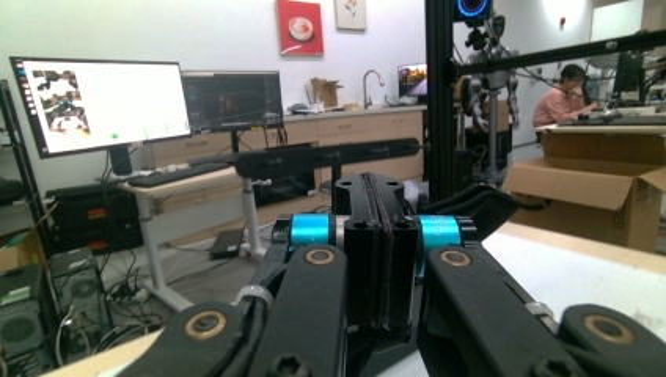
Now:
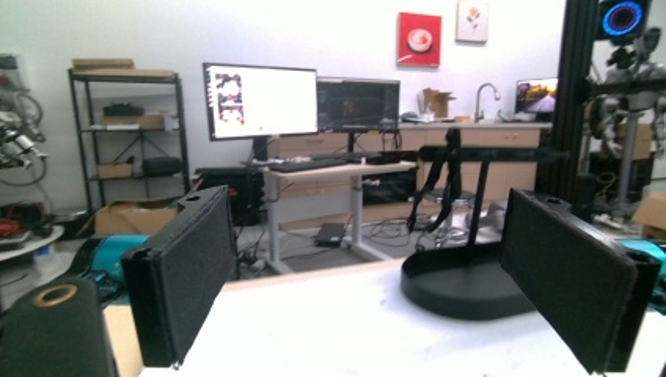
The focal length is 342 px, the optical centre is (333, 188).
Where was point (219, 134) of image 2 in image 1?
[53, 148]
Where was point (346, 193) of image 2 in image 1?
[237, 197]
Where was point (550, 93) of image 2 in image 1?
[426, 77]
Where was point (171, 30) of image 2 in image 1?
out of view
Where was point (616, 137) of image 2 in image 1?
[483, 113]
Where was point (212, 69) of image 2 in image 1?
[27, 66]
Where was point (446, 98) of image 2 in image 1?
[334, 86]
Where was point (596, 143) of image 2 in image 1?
[468, 120]
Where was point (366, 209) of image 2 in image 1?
[266, 210]
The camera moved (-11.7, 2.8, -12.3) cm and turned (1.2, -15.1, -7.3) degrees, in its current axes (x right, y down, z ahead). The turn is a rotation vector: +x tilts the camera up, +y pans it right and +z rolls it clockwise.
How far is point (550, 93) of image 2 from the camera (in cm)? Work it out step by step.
Match in image 1: (426, 77)
Lens distortion: small
Without the rotation = (426, 77) rotated by (-1.2, 15.1, 7.3) degrees = (547, 92)
Parallax in x = 547 - 550 = -3 px, too small to triangulate
Depth by eye ≈ 353.3 cm
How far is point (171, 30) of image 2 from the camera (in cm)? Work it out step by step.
Match in image 1: out of view, so can't triangulate
Depth by eye ≈ 271.3 cm
